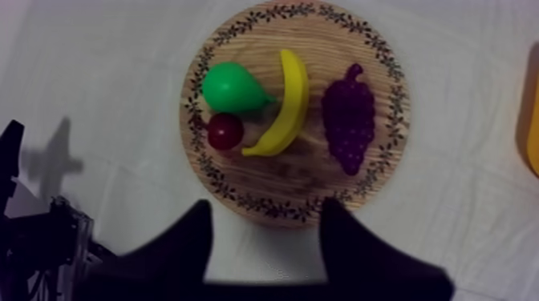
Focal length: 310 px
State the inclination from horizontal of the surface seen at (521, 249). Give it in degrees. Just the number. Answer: 0
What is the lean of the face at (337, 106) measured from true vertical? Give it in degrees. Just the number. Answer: 67
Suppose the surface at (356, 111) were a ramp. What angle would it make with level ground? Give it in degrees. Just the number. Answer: 8
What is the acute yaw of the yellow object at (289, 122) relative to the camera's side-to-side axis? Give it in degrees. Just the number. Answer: 68
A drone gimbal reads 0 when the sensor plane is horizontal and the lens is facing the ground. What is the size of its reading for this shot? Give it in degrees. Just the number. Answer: 9
